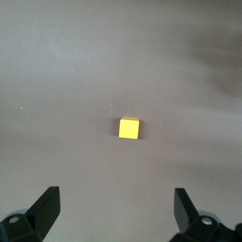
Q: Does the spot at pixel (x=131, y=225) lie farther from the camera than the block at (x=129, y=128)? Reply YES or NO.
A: YES
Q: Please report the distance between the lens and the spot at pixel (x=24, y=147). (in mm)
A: Estimated at 612 millimetres.
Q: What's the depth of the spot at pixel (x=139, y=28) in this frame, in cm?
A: Somewhere near 51.2 centimetres.
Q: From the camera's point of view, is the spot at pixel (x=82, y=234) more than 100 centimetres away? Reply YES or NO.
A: NO
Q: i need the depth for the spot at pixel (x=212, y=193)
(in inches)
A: About 22.3 inches from the camera.
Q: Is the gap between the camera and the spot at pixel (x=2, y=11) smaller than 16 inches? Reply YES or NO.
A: NO
